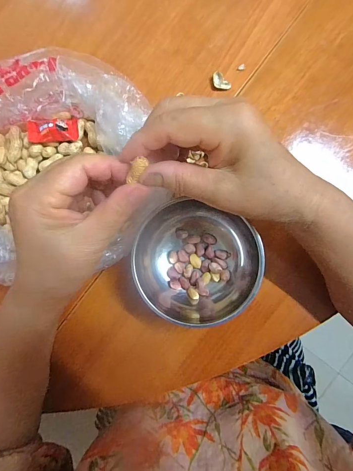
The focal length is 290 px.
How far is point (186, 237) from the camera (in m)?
0.254
